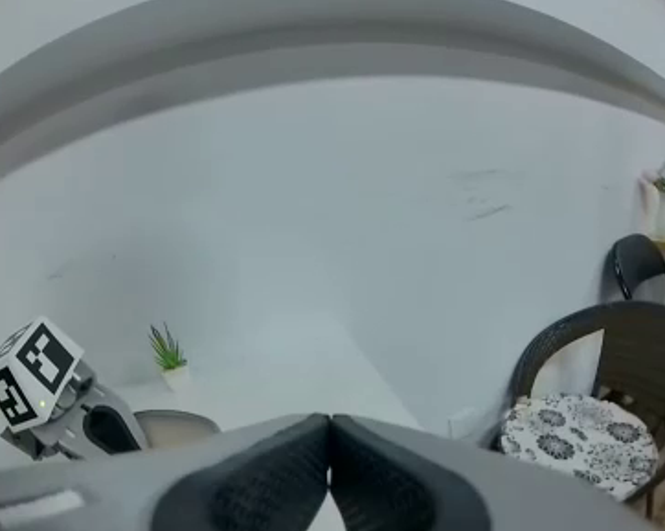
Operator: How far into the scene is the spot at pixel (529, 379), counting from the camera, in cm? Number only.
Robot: 71.6
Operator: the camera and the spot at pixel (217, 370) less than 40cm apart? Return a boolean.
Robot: false
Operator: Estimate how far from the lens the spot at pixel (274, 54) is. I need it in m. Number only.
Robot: 0.541
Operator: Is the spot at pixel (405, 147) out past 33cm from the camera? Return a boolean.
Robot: true
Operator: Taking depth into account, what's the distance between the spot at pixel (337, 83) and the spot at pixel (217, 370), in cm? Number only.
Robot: 68.6
